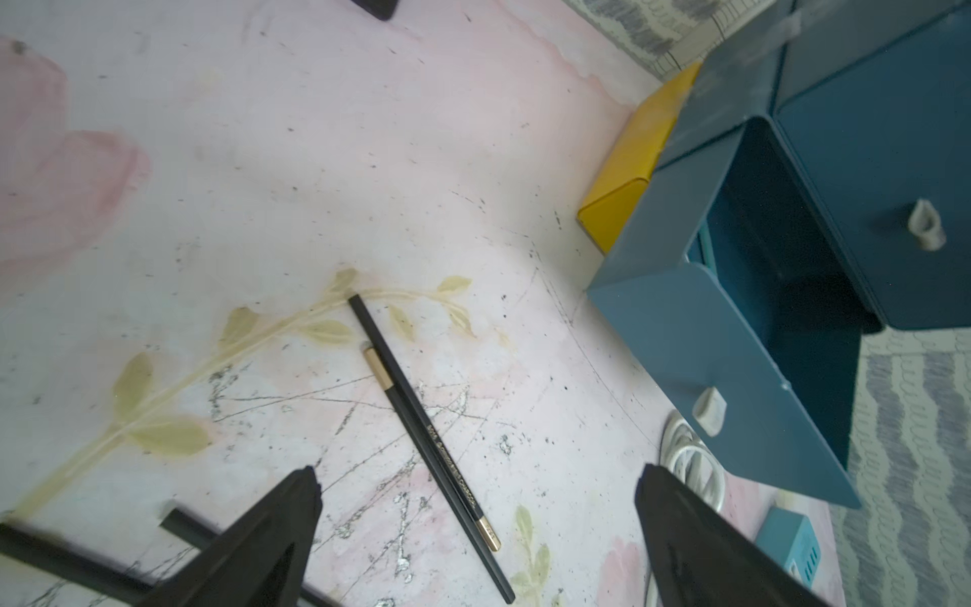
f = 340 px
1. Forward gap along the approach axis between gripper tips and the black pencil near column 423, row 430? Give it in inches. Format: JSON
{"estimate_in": 4}
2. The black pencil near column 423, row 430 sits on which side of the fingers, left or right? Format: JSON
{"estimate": "left"}
